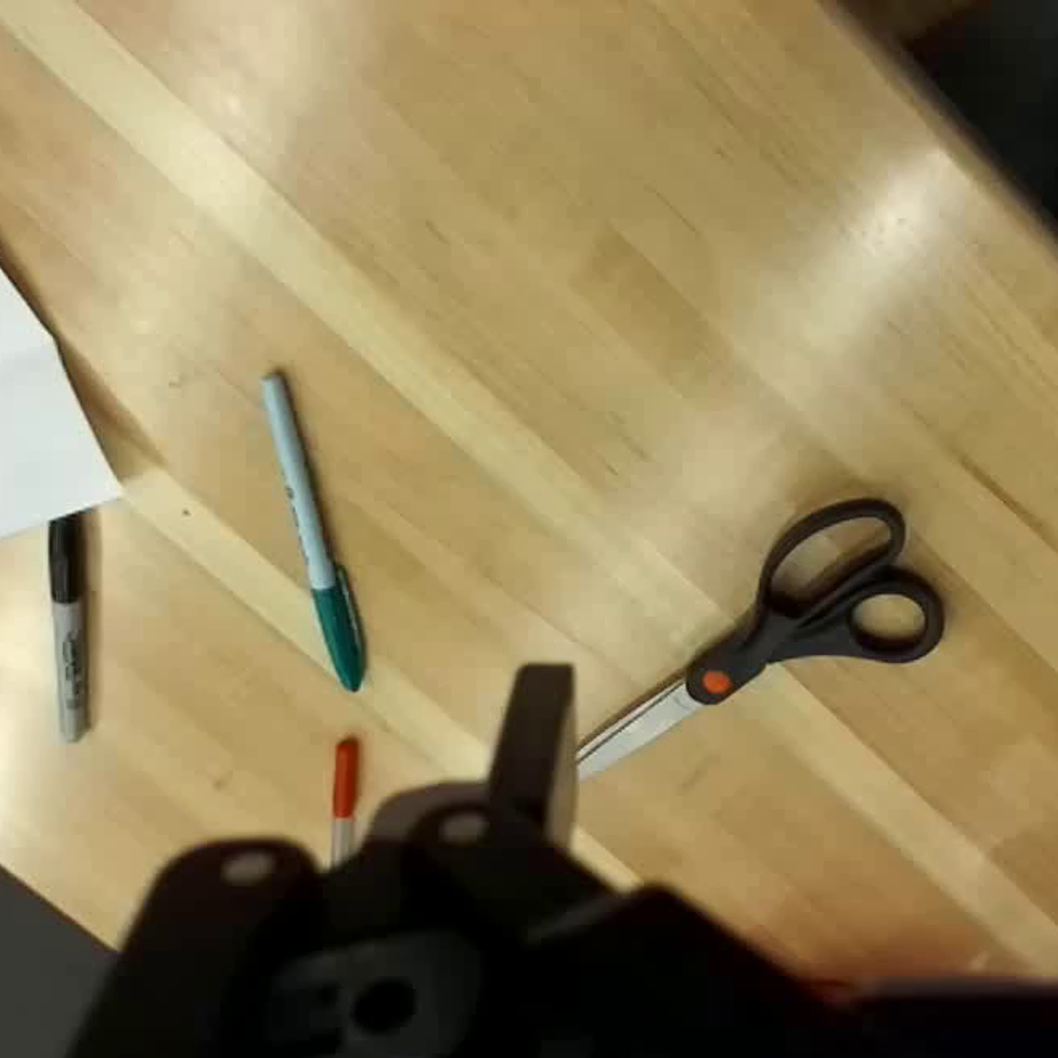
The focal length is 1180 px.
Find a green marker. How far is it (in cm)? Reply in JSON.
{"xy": [329, 580], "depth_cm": 47.5}
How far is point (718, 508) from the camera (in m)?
0.435
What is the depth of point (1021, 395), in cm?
39.2
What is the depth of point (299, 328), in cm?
43.6
